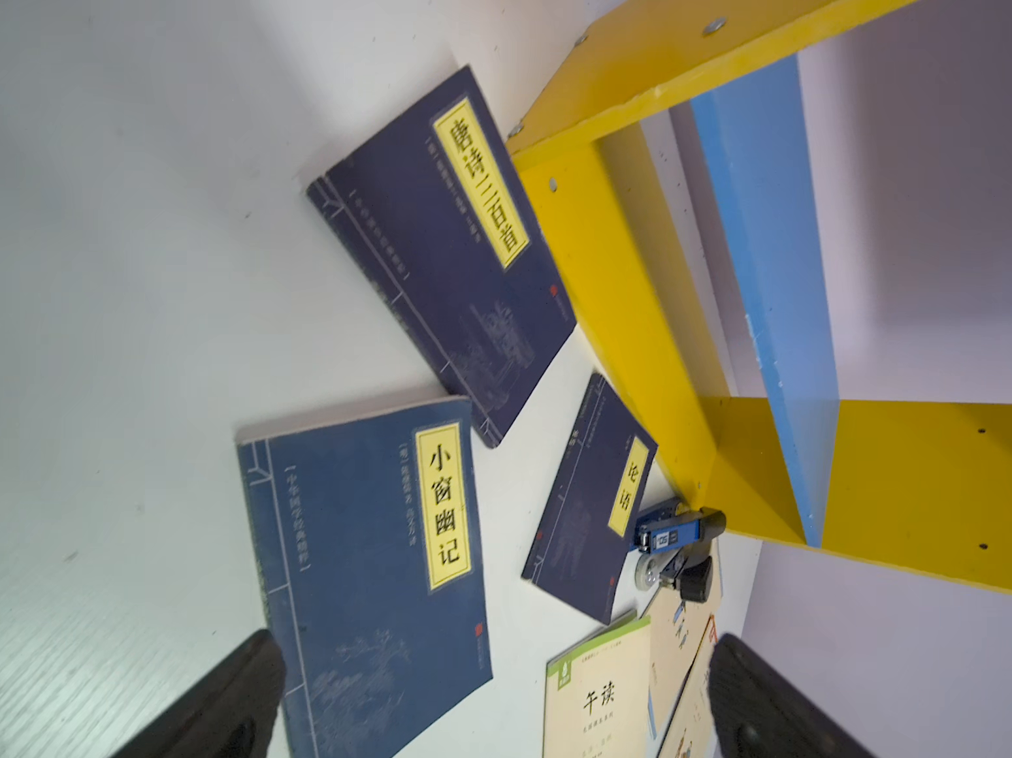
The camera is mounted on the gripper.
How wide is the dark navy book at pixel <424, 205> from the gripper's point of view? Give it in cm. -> 19.1 centimeters.
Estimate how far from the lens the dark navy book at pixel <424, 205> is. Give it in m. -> 0.264 meters.
